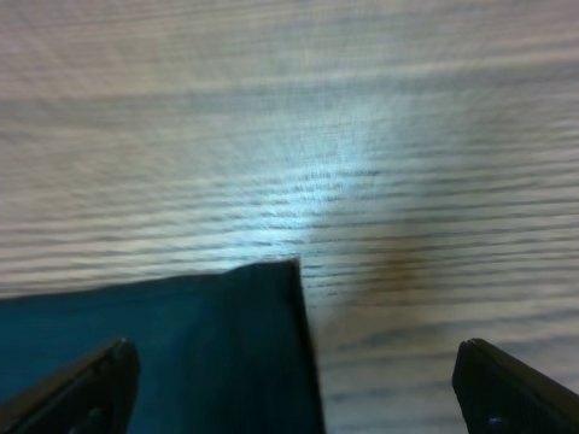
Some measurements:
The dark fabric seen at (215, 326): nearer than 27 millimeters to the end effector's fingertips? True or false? False.
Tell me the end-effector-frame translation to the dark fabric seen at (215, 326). Left: 30 millimeters, then down: 26 millimeters, then forward: 43 millimeters.
